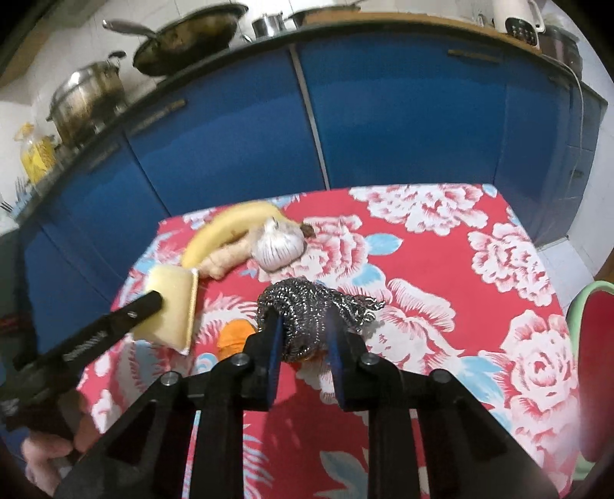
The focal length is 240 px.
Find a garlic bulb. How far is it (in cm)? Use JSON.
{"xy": [280, 245], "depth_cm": 21.9}
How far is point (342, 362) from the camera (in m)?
0.076
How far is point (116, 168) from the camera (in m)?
0.387
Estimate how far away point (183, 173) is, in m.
0.430
